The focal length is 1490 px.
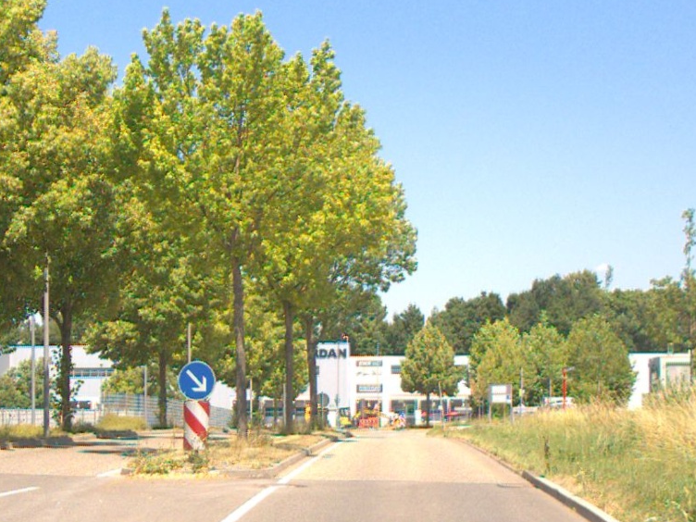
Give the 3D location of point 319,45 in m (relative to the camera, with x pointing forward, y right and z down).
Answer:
(30.27, -0.58, -4.09)

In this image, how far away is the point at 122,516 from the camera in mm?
14950

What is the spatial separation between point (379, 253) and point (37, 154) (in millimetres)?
24481

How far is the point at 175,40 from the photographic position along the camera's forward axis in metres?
29.8

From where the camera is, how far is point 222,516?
50.4ft

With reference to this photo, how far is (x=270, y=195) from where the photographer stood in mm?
30128

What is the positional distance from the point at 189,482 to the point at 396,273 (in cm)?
3766

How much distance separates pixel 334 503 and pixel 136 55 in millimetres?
14141

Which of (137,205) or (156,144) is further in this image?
(137,205)

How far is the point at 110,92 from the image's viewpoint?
34.8 meters

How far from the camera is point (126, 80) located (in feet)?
97.1

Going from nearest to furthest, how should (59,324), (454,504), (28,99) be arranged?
1. (454,504)
2. (28,99)
3. (59,324)

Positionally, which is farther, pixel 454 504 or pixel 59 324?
pixel 59 324

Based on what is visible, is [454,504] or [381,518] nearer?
[381,518]

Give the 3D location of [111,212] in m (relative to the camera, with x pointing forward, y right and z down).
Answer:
(34.60, -5.49, -1.10)

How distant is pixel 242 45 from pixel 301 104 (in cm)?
171

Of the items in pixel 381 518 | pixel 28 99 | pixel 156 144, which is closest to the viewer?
pixel 381 518

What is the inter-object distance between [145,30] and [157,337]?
30.3 m

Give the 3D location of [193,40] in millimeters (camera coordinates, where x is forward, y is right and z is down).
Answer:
(29956, -3074, -4198)

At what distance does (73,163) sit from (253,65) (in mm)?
7203

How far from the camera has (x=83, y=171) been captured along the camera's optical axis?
33364 millimetres

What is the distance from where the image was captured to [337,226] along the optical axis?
138 ft

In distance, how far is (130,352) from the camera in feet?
197
